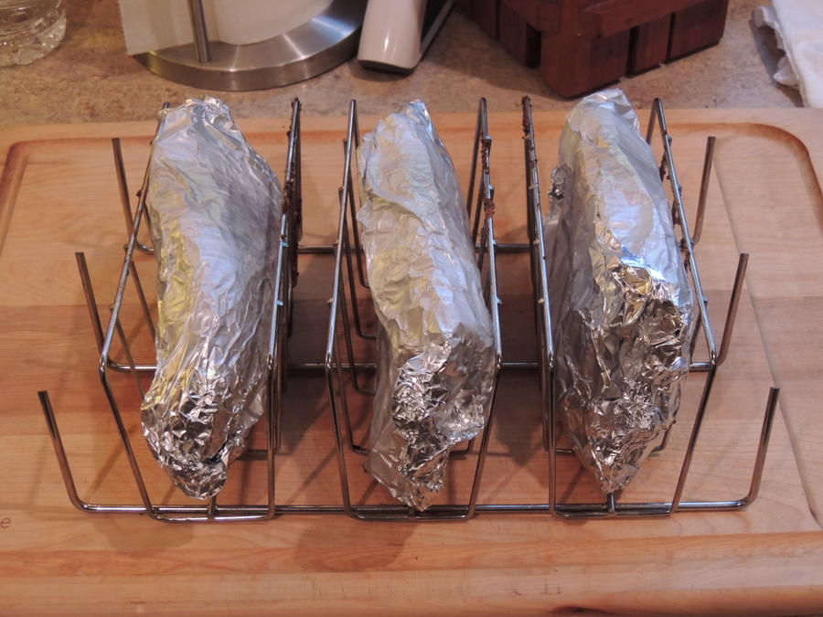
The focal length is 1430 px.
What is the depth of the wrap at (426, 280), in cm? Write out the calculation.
Endpoints: (416, 99), (429, 506)
Real span ≈ 20.8 cm
Span in the image = √((429 - 416)² + (506 - 99)²) = 407 px
Depth = focal length × real span / span in the image = 1430 × 20.8 / 407 = 73.1 cm
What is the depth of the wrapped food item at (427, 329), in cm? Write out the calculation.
Endpoints: (414, 99), (430, 505)
Real span ≈ 20.8 cm
Span in the image = √((430 - 414)² + (505 - 99)²) = 406 px
Depth = focal length × real span / span in the image = 1430 × 20.8 / 406 = 73.3 cm
